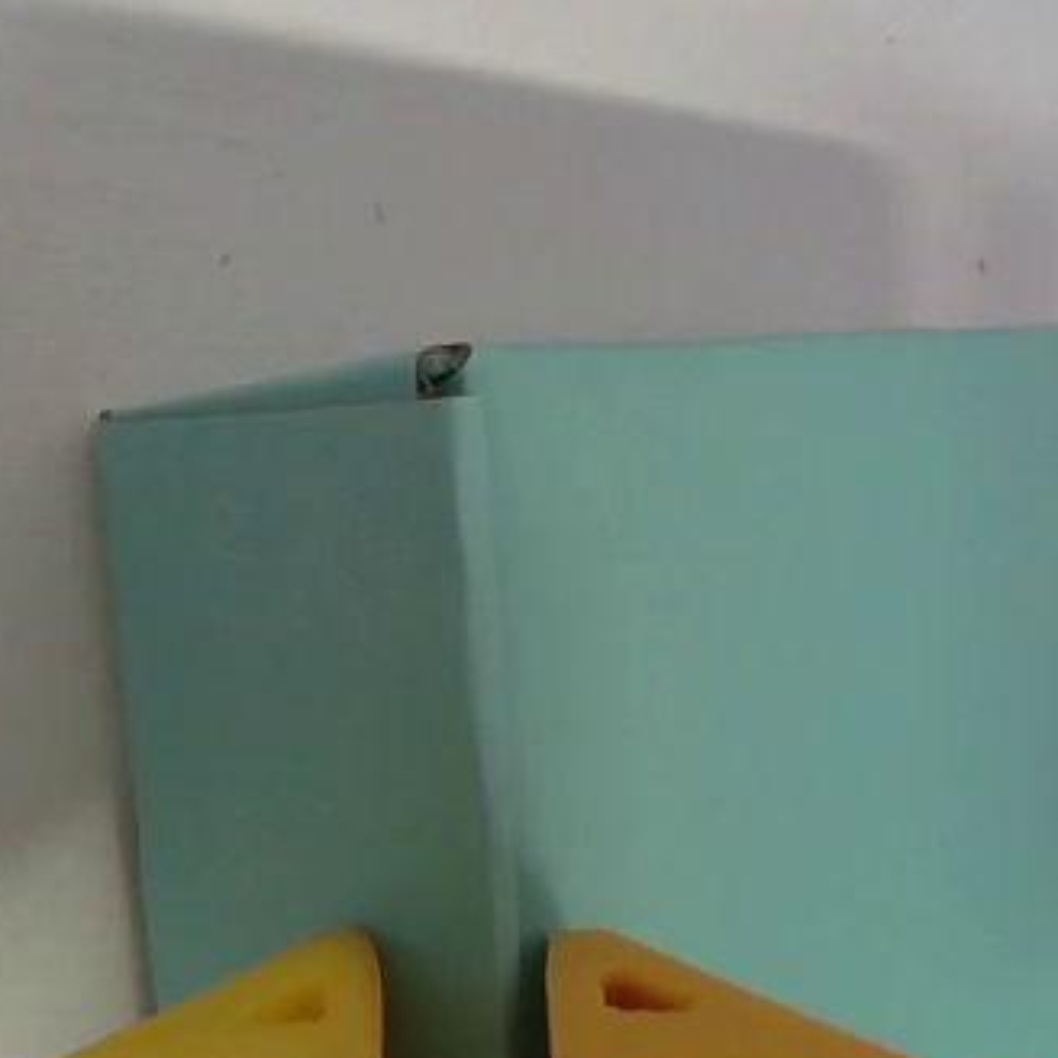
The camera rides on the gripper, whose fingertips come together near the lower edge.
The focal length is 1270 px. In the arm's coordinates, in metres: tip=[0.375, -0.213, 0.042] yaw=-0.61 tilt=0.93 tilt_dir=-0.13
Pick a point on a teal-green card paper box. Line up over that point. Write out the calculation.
Teal-green card paper box: at (733, 653)
Going straight down, the gripper lands at: (207, 914)
Gap right in the picture ≈ 0.030 m
Gap up in the picture ≈ 0.023 m
Picture right, in the arm's axes = (cos(yaw), sin(yaw)) = (cos(-0.61), sin(-0.61)) = (0.820, -0.573)
Picture up, in the arm's axes = (-sin(yaw), cos(yaw)) = (0.573, 0.820)
Move = gap right × picture right + gap up × picture up = 0.030 × (0.820, -0.573) + 0.023 × (0.573, 0.820) = (0.038, 0.002) m
Target = tip + move = (0.375, -0.213) + (0.038, 0.002) = (0.413, -0.211) m
Distance to move = √(0.038² + 0.002²) = 0.038 m
Lined up to begin with (within 0.02 m)? 0.038 ≥ 0.02, so no
